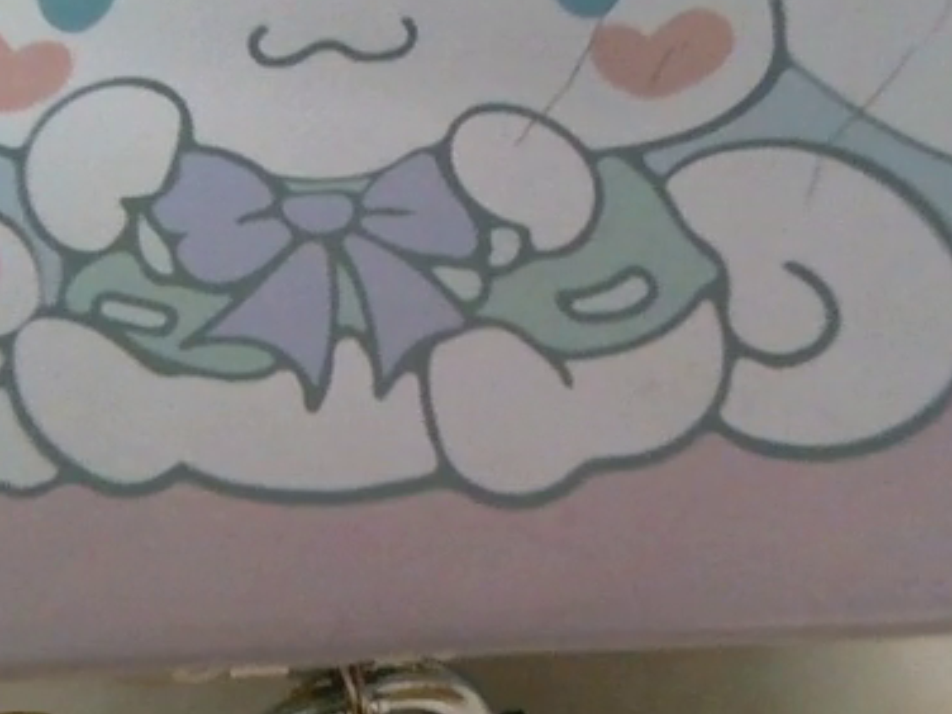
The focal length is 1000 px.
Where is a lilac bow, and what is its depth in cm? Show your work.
Position in the image: (244, 234)
Edge pixels: (315, 193), (315, 391)
Span in pixels = 391 - 193 = 198 px
Real span ≈ 1.3 cm
Distance from the camera = focal length · real span / span in pixels = 1000 · 1.3 / 198 = 6.6 cm
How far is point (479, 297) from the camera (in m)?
0.06
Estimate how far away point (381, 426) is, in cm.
6.1
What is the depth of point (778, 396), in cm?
6.1
